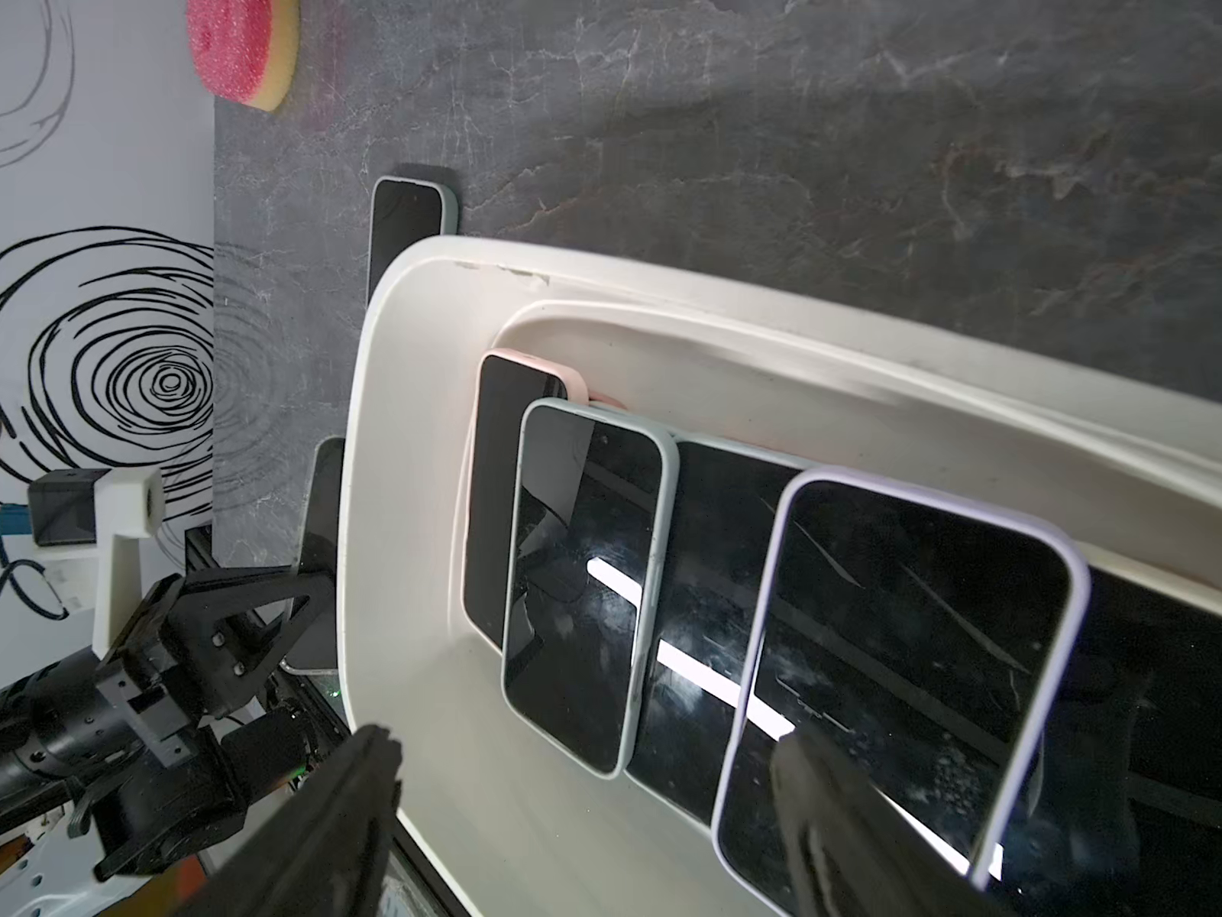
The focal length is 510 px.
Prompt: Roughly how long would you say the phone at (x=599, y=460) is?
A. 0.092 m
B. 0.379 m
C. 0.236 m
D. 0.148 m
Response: D.

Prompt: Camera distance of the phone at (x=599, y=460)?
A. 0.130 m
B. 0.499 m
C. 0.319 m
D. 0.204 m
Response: D.

